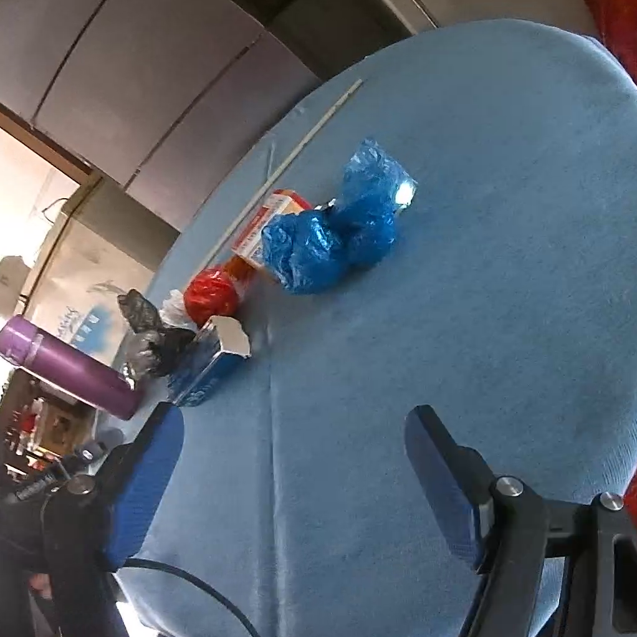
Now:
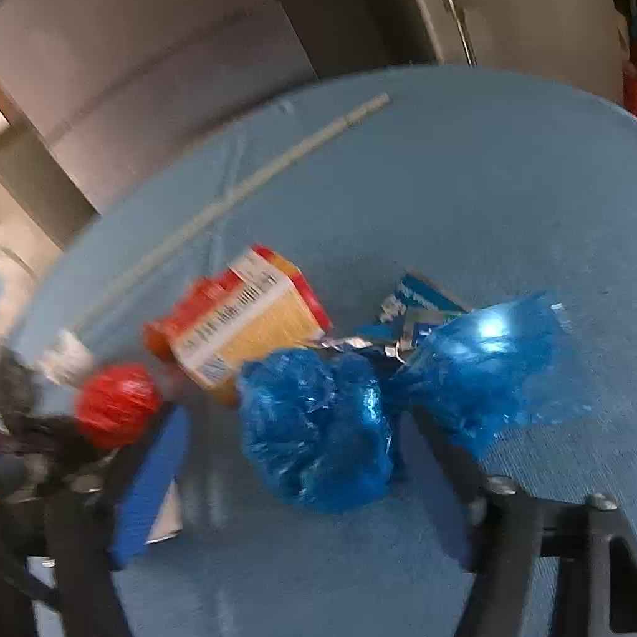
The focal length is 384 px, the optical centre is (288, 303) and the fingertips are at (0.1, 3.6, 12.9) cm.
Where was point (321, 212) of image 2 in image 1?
[322, 167]
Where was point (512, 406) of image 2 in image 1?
[389, 205]
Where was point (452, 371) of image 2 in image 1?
[359, 196]
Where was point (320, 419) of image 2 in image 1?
[290, 231]
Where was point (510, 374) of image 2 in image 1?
[388, 187]
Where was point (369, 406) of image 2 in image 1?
[315, 222]
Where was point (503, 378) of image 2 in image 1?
[386, 190]
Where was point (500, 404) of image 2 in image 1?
[388, 204]
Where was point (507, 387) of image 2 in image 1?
[389, 194]
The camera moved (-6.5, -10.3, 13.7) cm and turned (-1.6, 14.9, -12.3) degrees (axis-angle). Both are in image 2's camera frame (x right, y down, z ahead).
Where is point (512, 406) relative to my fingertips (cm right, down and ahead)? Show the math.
In image 1: (389, 205)
Lens distortion: too large to triangulate
Estimated depth ≈ 12.2 cm
Right of the camera ≈ 8.4 cm
Down from the camera ≈ 3.8 cm
From the fingertips = (right, down, depth) - fingertips = (8.4, 3.8, 12.2) - (0.1, 3.6, 12.9) = (8.3, 0.2, -0.7) cm
Between the fingers? no
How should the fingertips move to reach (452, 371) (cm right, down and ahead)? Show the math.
In image 1: (359, 196)
Lens distortion: too large to triangulate
Estimated depth ≈ 12.2 cm
Right of the camera ≈ 5.6 cm
Down from the camera ≈ 2.3 cm
From the fingertips = (right, down, depth) - fingertips = (5.6, 2.3, 12.2) - (0.1, 3.6, 12.9) = (5.5, -1.3, -0.7) cm
Between the fingers? no
